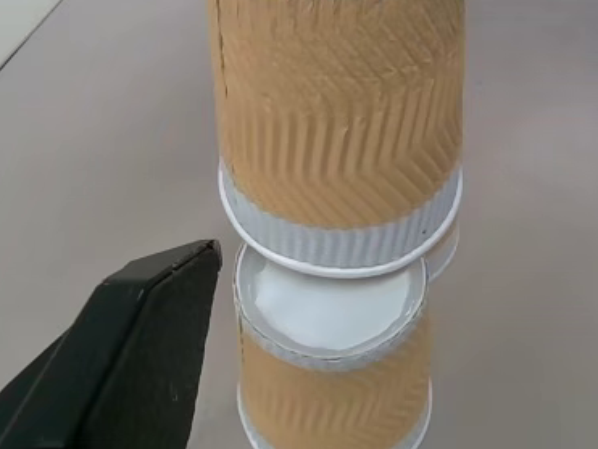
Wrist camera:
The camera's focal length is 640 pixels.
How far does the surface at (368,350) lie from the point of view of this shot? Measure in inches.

About 6.5 inches from the camera.

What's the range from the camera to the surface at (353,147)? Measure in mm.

Depth: 126 millimeters.

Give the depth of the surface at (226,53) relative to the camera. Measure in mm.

About 126 millimeters.

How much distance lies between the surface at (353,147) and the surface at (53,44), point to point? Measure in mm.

They're about 288 millimeters apart.

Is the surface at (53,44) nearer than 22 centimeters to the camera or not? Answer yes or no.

No

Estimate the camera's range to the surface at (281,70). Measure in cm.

That's 11.9 centimeters.

